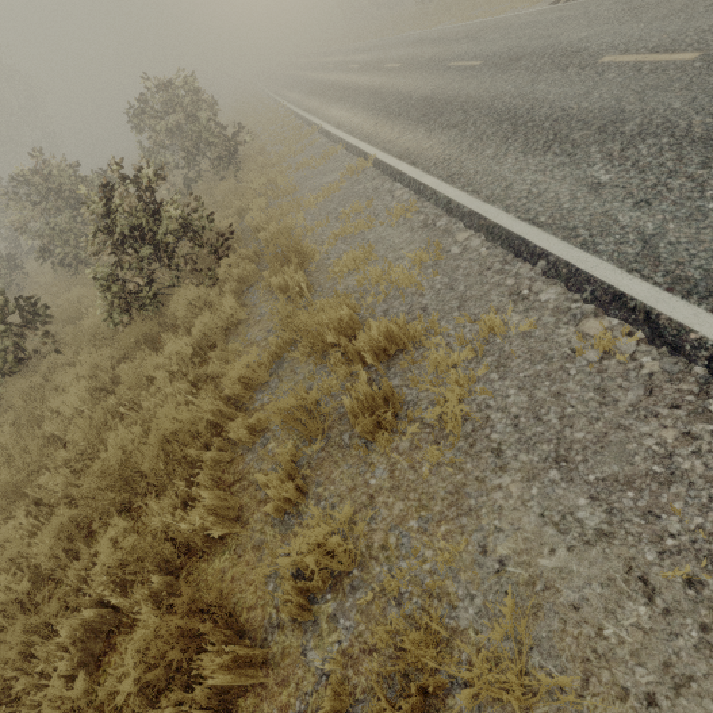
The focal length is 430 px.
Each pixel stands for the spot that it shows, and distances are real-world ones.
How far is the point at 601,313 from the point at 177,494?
4380 millimetres

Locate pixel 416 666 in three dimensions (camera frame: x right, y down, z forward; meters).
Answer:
(0.33, 1.71, 2.52)

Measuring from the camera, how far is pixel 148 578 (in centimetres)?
395

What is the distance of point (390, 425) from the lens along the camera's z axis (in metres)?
3.78

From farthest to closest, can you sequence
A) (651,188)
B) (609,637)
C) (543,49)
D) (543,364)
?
(543,49) > (651,188) > (543,364) > (609,637)

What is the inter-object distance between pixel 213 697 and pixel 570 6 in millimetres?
15802

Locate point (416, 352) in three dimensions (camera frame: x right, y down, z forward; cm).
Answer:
(59, -5, 435)

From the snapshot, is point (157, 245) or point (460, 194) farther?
point (157, 245)

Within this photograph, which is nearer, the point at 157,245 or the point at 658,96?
the point at 658,96

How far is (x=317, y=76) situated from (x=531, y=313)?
25.8 metres

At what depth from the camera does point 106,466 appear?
4323mm

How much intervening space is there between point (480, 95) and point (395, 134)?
6.10 ft

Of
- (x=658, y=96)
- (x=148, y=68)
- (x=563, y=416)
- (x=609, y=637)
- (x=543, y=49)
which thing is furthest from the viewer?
(x=148, y=68)

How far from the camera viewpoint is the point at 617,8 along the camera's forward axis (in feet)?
30.1

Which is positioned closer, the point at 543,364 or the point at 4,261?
the point at 543,364

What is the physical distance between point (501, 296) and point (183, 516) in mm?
3687

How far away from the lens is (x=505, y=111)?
742 cm

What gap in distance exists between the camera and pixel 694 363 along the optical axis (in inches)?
120

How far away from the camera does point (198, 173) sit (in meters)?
13.7

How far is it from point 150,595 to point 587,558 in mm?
3185

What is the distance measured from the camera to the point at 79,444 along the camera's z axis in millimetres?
4923

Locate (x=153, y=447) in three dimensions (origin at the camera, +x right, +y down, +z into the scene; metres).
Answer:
(-2.14, 0.94, 4.51)
